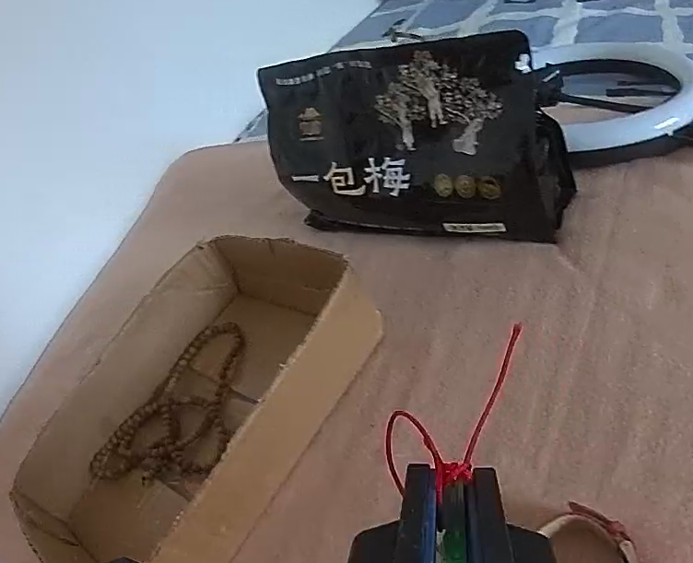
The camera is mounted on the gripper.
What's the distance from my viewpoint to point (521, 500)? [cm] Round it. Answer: 26 cm.
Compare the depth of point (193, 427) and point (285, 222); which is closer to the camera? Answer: Point (193, 427).
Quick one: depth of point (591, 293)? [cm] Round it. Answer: 33 cm.
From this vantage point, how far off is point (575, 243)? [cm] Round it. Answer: 37 cm.
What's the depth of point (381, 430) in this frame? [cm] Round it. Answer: 32 cm.
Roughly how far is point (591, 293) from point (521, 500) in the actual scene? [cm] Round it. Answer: 15 cm.
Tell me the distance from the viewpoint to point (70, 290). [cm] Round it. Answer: 62 cm.
